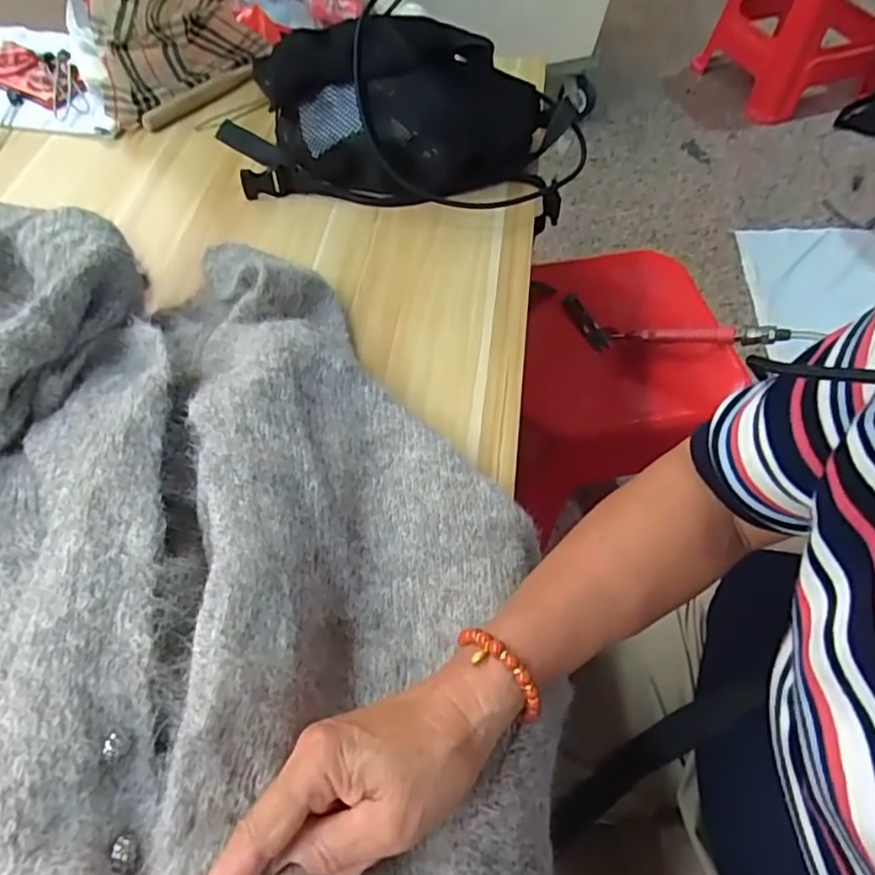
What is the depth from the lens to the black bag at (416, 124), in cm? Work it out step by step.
Opposite edges: (219, 126), (581, 169)
Actual size parallel to the image plane ≈ 35.1 cm
Apparent size = √((581 − 219)² + (169 − 126)²) = 365 px
Focal length ≈ 620 px
Depth = focal length × actual size ÷ apparent size = 620 × 35.1 ÷ 365 = 59.6 cm
